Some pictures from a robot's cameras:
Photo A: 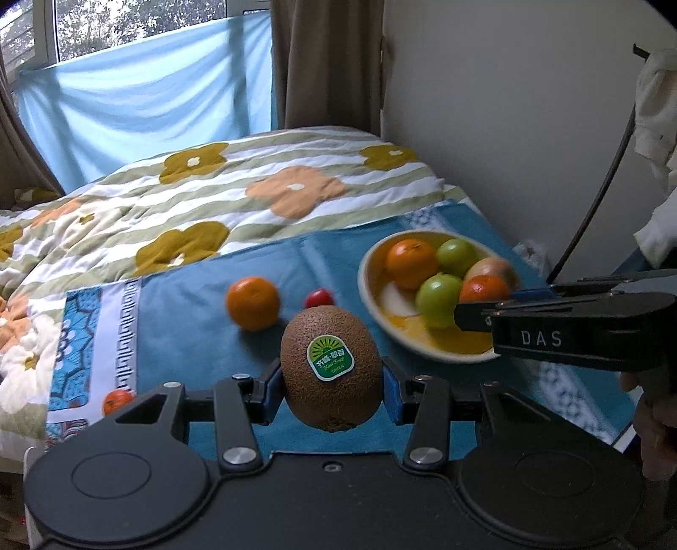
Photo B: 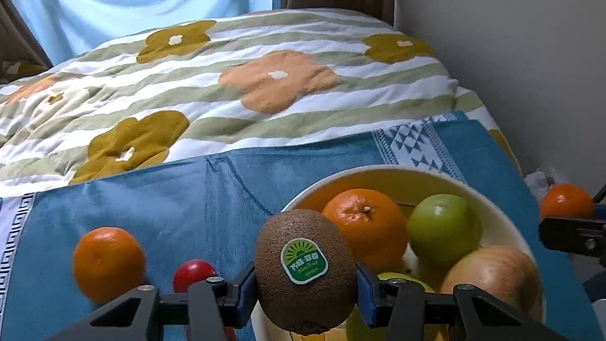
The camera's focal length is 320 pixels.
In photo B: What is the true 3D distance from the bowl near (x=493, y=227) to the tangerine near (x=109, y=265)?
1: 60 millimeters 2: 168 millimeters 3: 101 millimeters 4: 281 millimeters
4
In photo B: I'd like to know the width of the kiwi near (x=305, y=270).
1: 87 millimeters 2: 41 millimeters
2
